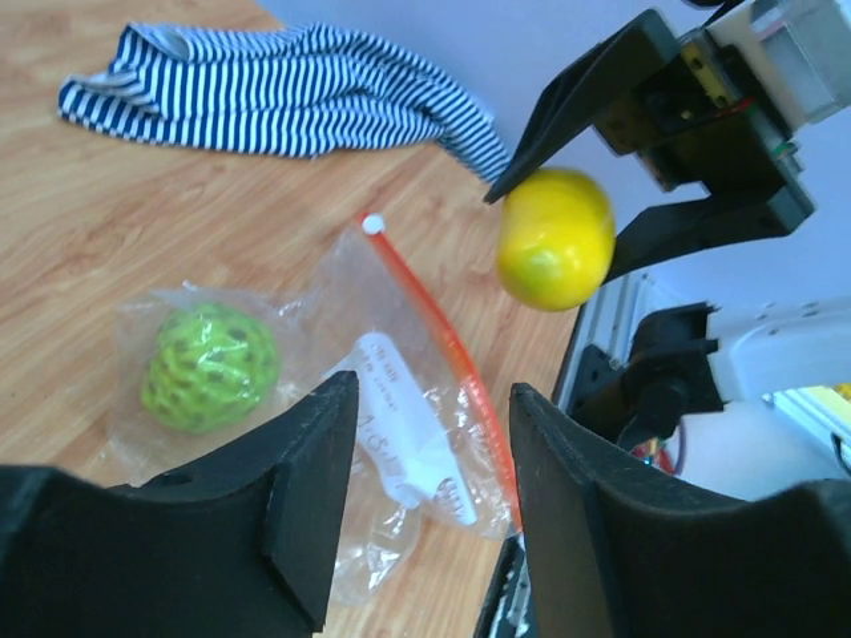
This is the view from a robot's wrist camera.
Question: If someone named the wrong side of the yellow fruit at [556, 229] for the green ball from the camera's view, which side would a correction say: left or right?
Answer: left

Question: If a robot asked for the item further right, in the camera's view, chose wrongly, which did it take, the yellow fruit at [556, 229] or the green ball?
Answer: the green ball

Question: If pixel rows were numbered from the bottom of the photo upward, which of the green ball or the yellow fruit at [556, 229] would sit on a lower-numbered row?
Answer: the green ball

